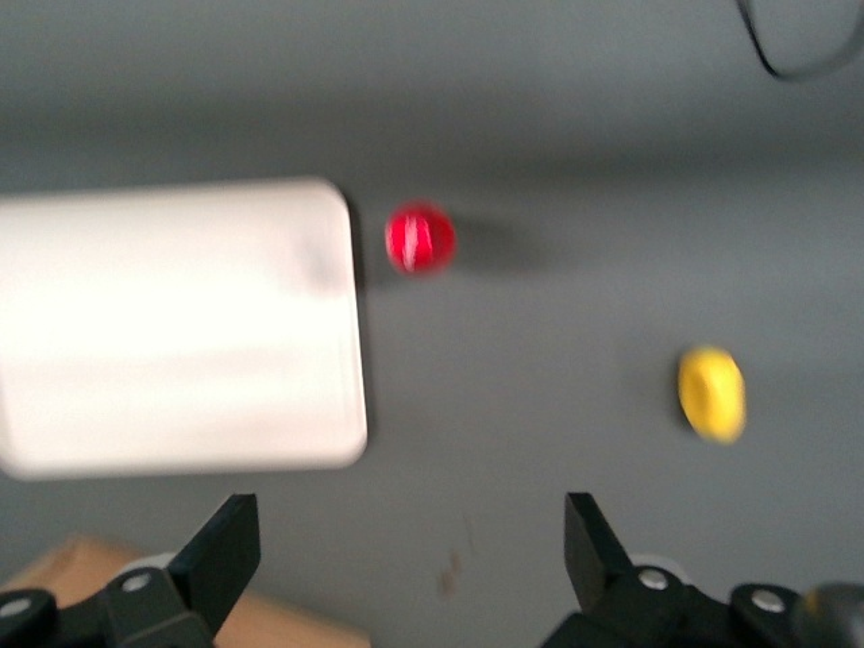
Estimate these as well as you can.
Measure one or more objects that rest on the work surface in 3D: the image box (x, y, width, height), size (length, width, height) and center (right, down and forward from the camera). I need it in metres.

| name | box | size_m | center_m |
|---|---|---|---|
| red ball | [385, 202, 71, 72] | [0.042, 0.042, 0.178] | [-0.005, -0.066, 0.396] |
| yellow plastic object | [678, 347, 67, 97] | [0.103, 0.053, 0.045] | [0.263, 0.072, 0.483] |

